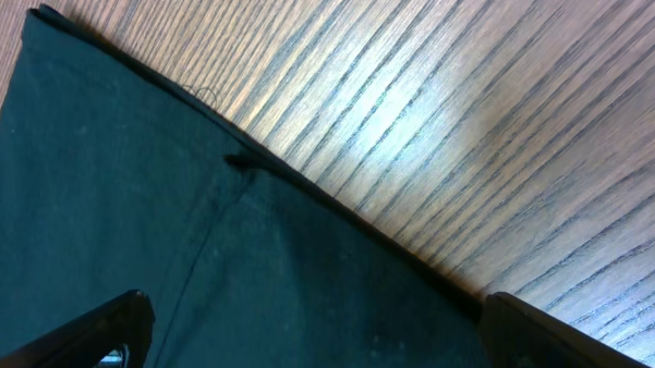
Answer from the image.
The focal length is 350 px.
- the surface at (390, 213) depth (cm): 15
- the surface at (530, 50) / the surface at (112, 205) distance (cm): 22
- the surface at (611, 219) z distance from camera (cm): 13
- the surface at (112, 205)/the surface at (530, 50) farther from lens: surface at (112, 205)
